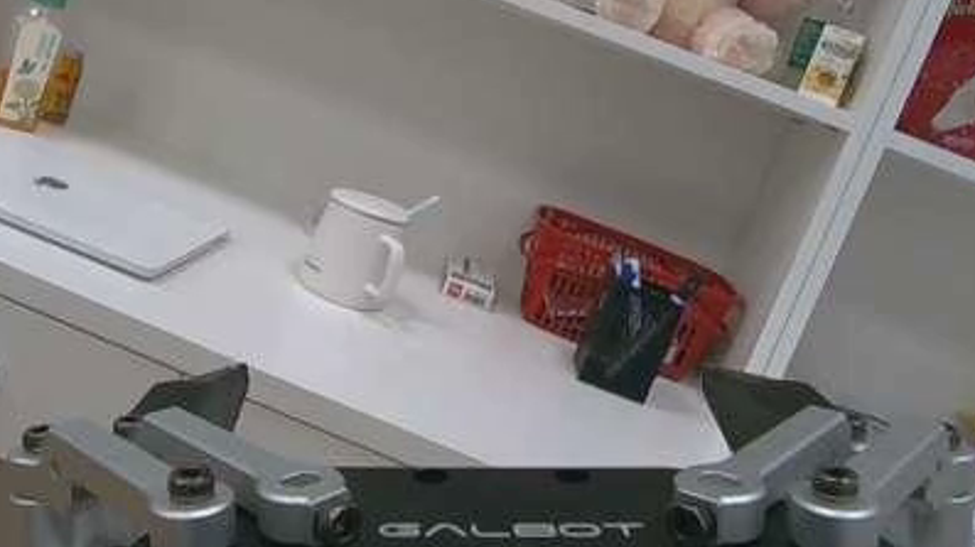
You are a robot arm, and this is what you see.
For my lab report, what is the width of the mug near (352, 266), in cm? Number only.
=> 9
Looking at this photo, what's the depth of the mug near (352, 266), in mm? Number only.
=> 881
